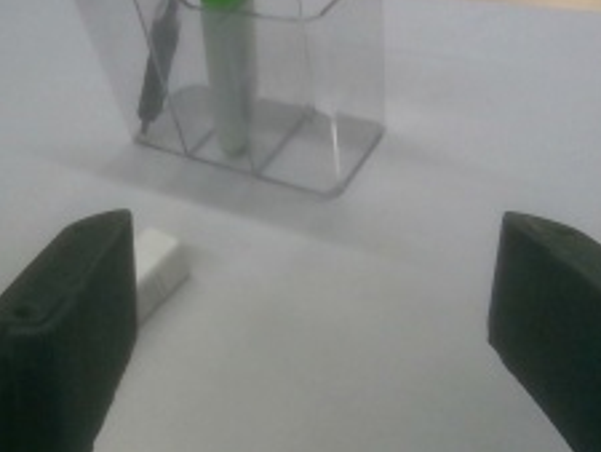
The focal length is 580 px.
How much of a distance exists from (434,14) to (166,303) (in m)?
0.253

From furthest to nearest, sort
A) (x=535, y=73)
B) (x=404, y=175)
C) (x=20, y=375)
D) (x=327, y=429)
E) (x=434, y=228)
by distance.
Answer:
1. (x=535, y=73)
2. (x=404, y=175)
3. (x=434, y=228)
4. (x=327, y=429)
5. (x=20, y=375)

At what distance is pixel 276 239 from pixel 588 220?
12.5 cm

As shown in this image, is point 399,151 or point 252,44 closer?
point 252,44

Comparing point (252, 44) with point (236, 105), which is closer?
point (252, 44)

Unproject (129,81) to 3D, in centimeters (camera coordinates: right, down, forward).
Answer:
(-8.3, -7.0, 27.4)

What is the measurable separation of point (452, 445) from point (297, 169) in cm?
13.1

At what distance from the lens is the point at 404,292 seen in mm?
223

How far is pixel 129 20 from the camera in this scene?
243mm

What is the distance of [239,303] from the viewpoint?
228mm

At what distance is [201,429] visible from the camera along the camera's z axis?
0.635ft

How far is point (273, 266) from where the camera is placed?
0.784 ft

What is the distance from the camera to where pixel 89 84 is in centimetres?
36.3

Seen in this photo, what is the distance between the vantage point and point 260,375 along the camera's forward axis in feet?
0.672

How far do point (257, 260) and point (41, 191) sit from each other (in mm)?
131

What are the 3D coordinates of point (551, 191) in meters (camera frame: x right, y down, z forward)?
(0.105, -0.015, 0.250)

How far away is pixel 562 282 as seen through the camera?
83 millimetres

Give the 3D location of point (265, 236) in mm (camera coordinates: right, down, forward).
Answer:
(-16, 4, 252)

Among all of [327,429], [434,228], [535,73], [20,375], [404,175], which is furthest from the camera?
[535,73]

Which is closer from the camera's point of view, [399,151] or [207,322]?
[207,322]

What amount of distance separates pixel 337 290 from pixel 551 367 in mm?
143

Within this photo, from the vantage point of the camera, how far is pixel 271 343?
21.4 centimetres

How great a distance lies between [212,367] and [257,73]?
114 millimetres
